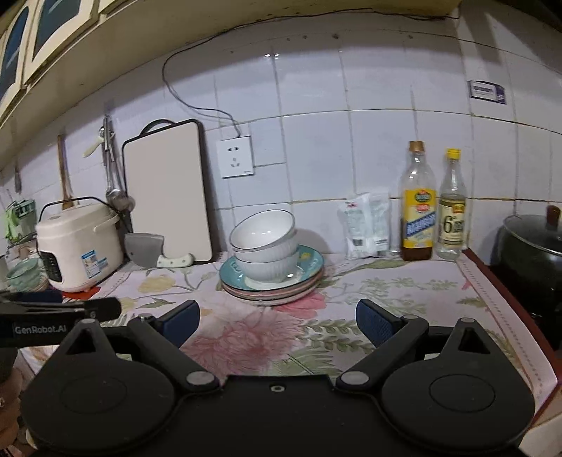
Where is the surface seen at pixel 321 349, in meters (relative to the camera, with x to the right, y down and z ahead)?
(0.060, 0.145, 0.335)

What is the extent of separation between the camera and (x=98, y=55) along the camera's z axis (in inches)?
15.08

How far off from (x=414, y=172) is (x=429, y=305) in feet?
0.908

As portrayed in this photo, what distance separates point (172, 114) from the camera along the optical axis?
0.586 meters

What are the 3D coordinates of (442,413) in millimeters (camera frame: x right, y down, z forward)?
(35, 36, 38)

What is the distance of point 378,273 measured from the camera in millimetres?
502

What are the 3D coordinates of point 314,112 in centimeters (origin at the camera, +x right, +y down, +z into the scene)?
(8.3, -29.0, 52.3)

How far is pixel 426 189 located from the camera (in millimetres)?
472

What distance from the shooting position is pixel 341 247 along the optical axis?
62.7 centimetres

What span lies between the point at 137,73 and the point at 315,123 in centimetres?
53.2

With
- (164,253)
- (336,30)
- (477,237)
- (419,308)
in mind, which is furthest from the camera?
(164,253)

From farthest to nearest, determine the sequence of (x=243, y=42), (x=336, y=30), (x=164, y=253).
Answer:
(x=164, y=253), (x=243, y=42), (x=336, y=30)

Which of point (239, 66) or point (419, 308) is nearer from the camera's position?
point (419, 308)

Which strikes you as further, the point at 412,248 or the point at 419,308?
the point at 412,248

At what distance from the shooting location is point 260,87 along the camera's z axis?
523 mm

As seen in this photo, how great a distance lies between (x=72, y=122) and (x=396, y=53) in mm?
1031

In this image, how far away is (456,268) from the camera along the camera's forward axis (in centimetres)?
46.7

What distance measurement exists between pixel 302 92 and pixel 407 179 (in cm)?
29.7

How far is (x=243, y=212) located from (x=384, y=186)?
347 millimetres

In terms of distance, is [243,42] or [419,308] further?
[243,42]

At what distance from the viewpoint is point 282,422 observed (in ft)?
0.145

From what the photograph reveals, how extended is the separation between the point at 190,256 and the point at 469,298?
24.93 inches

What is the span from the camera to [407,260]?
0.534 metres
